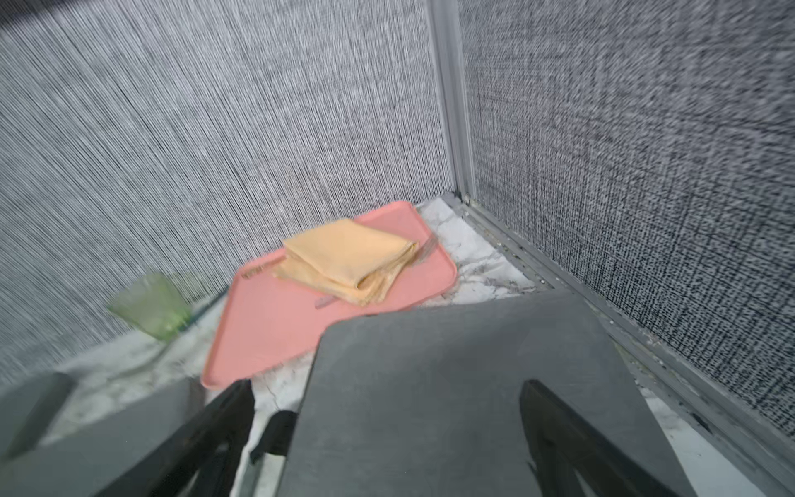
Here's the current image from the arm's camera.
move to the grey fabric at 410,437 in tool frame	1.5 cm to the right; 14.9 cm down; 7.9 cm forward
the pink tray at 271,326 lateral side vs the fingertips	left
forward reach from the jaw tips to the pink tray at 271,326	27.5 cm
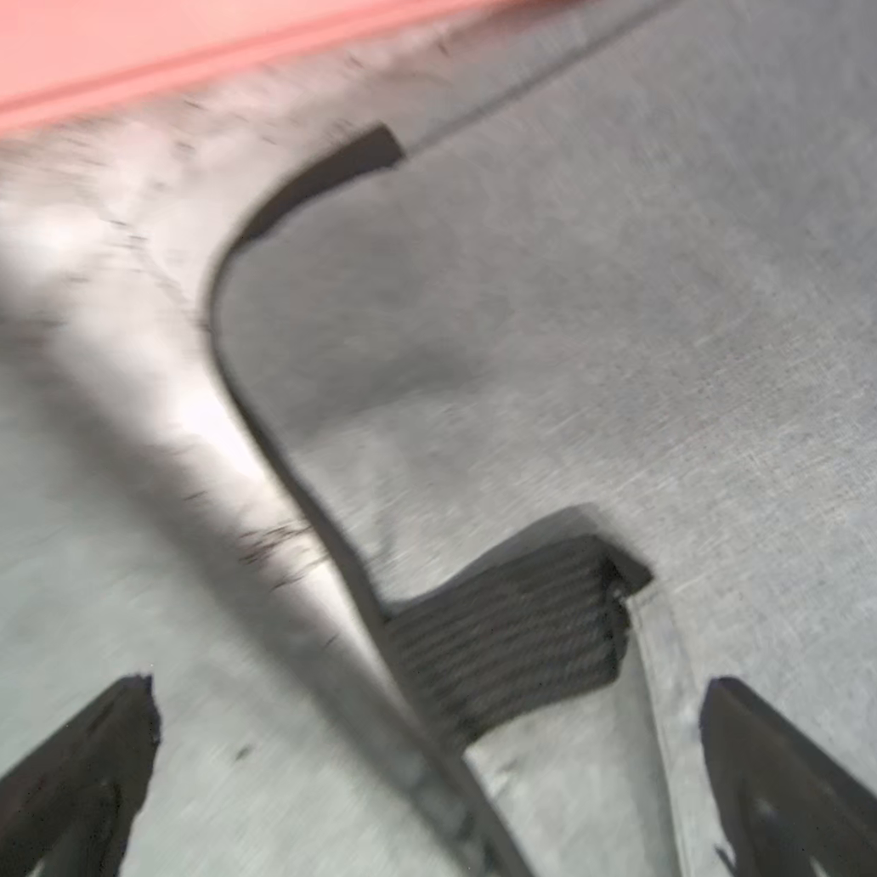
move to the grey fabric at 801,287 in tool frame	10.3 cm to the right; 4.2 cm up; 10.0 cm forward
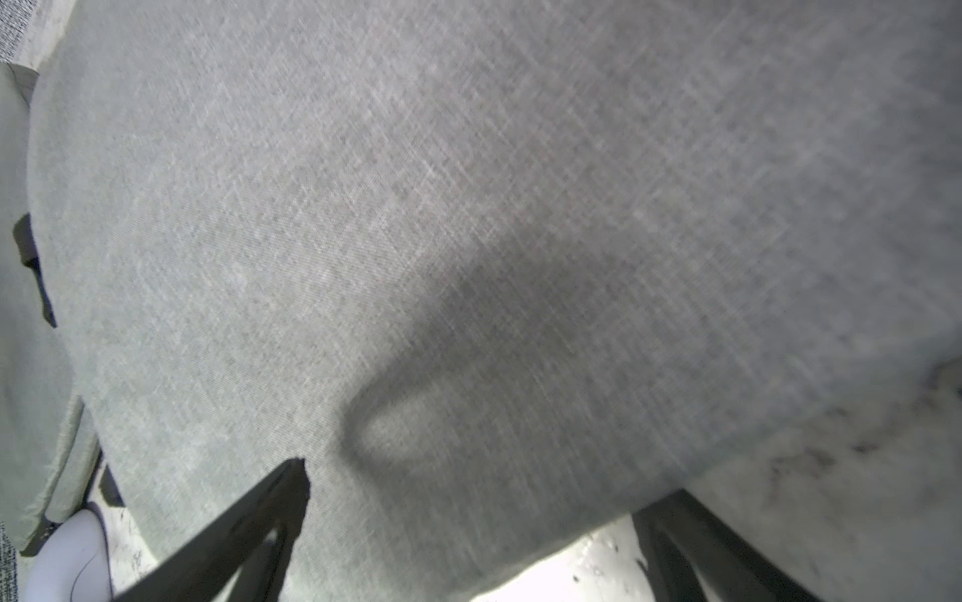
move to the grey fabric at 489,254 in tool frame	0.3 cm to the right; 5.8 cm up; 2.0 cm forward
